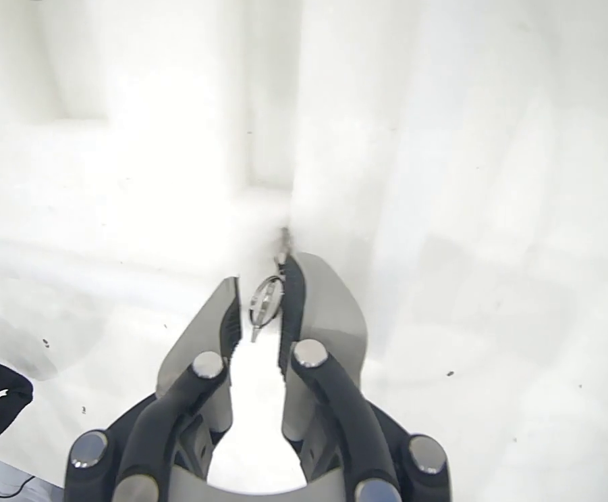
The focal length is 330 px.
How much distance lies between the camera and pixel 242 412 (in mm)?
226

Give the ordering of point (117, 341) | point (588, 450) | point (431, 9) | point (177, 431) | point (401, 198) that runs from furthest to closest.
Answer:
point (117, 341) > point (588, 450) > point (401, 198) > point (431, 9) > point (177, 431)

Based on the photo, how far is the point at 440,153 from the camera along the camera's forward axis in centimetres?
13.5

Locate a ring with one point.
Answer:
(267, 303)

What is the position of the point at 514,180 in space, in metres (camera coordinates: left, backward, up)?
(-0.082, -0.133, 0.028)

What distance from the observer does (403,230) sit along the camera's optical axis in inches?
5.90

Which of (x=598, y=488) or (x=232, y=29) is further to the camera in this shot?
(x=598, y=488)

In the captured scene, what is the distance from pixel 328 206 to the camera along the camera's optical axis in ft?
0.50

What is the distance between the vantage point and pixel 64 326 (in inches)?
9.12

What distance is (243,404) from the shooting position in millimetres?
222

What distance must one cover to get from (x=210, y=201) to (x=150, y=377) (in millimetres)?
158

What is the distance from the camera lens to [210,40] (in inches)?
5.28

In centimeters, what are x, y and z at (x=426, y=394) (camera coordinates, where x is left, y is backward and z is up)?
(-7.0, -18.4, -8.1)

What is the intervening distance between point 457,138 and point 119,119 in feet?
0.51

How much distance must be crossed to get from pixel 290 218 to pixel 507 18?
107mm

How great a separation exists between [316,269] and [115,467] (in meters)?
0.08

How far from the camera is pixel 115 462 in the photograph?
60 millimetres

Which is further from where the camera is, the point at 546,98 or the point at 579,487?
the point at 579,487
